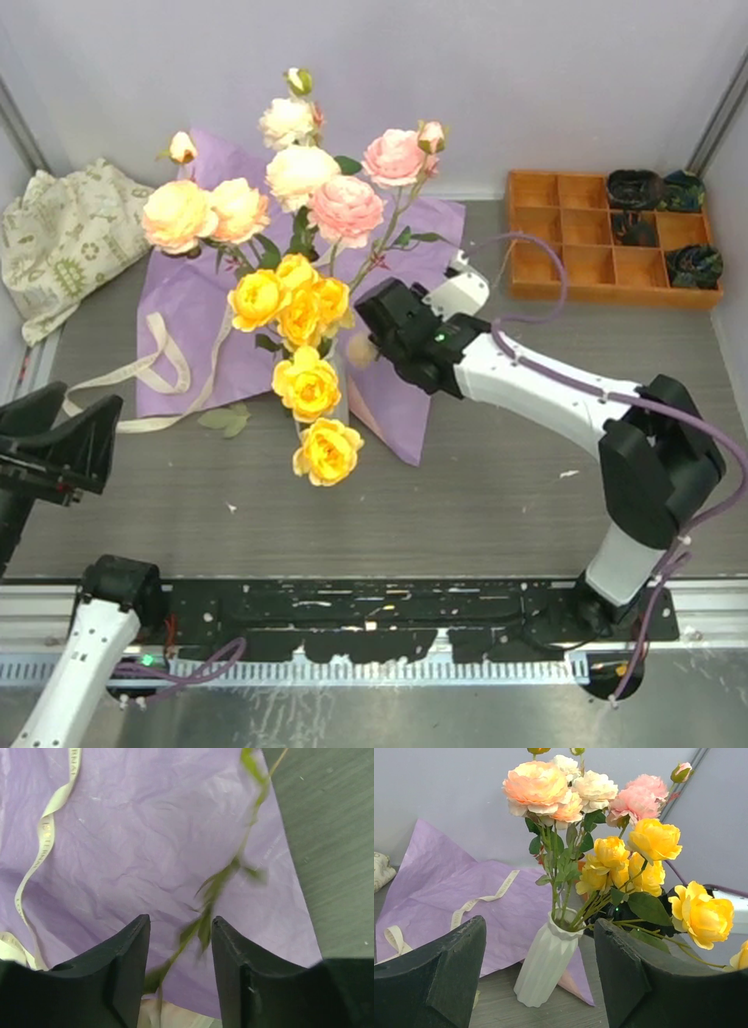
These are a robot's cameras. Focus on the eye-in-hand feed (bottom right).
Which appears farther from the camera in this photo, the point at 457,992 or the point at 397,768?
the point at 397,768

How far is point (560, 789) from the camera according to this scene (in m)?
0.276

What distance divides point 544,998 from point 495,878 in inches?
17.64

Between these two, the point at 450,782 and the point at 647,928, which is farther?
the point at 450,782

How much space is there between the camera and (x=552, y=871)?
1.221 ft

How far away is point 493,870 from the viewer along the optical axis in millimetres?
859

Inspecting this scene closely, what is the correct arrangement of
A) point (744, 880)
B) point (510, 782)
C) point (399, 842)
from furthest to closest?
1. point (744, 880)
2. point (399, 842)
3. point (510, 782)

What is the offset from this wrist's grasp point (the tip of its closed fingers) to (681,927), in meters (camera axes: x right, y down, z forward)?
(0.133, 0.021, 0.111)

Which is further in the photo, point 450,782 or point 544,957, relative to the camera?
point 450,782

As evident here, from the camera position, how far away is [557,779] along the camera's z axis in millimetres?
275

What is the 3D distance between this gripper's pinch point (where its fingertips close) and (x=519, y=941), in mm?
549

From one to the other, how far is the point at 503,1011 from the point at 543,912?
1.135 feet

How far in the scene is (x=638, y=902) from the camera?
297 mm

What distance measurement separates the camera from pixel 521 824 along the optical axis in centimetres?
85.1

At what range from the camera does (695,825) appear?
95.3 centimetres

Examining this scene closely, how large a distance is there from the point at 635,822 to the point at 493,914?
0.496 meters

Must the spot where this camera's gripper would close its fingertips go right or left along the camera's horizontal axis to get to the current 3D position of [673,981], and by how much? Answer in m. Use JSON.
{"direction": "right", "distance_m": 0.039}

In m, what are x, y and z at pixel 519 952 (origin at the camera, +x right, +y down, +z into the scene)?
(-0.106, 0.164, 0.635)

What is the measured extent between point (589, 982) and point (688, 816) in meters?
0.723

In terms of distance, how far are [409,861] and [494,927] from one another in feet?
0.926

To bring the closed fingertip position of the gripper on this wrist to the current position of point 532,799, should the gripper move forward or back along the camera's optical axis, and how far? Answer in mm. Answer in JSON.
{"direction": "forward", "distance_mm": 117}

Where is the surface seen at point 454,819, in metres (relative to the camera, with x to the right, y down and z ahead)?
(-0.324, -0.208, 0.743)

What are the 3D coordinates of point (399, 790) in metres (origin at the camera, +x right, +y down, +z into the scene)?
(-0.426, -0.258, 0.631)

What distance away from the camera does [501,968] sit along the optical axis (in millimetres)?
559

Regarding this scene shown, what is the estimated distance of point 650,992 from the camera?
2.82 inches

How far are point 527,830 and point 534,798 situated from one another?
0.627 m

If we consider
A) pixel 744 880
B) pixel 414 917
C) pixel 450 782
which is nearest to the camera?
pixel 414 917
